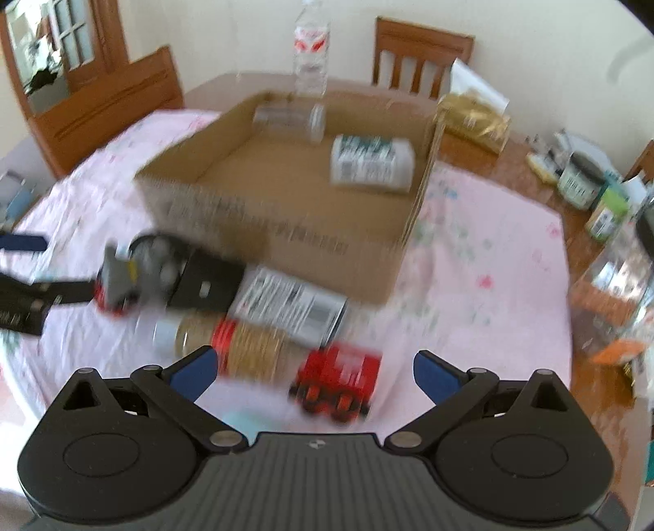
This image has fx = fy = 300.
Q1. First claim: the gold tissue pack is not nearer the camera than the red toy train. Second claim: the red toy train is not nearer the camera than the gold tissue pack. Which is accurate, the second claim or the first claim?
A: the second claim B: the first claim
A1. B

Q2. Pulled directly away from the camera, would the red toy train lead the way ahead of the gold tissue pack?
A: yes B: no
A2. B

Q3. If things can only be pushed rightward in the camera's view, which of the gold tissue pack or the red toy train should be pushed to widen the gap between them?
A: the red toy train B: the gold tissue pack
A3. B

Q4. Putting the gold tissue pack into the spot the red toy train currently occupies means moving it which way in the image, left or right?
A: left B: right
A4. A

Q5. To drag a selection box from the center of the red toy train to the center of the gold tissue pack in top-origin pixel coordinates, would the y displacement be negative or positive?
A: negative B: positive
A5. A

